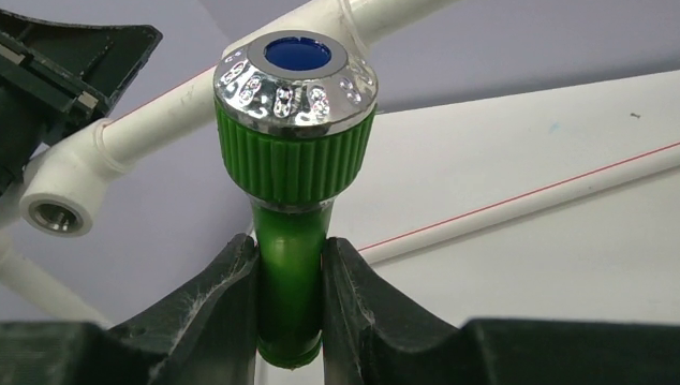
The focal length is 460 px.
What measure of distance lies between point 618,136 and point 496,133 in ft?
0.473

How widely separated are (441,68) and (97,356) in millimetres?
730

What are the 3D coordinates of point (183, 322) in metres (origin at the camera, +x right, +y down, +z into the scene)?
(-0.027, 0.023, 0.079)

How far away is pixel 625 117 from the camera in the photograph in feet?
1.889

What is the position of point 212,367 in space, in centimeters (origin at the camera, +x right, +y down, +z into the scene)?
(-1.9, 2.6, 6.8)

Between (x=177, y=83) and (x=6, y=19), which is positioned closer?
(x=6, y=19)

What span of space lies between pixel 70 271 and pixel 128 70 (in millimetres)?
398

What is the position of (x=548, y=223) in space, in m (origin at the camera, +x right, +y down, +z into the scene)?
(0.228, 0.034, 0.530)

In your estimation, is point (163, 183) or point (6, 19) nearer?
point (6, 19)

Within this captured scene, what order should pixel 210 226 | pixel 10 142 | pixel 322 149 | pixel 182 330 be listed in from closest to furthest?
pixel 182 330 < pixel 322 149 < pixel 10 142 < pixel 210 226

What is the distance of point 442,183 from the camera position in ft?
2.105

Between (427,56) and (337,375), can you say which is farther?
(427,56)

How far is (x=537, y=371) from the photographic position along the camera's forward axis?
34 millimetres

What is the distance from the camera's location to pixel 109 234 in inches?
24.49

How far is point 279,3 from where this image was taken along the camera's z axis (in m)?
0.716

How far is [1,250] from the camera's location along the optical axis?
300 millimetres

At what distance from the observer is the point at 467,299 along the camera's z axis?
51.6 centimetres

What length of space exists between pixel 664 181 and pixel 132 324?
0.562m

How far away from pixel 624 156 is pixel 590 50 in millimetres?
162

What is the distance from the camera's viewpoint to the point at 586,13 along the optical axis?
585mm

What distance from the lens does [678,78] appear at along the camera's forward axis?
58.0cm

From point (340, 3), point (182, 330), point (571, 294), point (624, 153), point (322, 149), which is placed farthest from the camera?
point (624, 153)

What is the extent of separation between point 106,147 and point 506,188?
479 millimetres
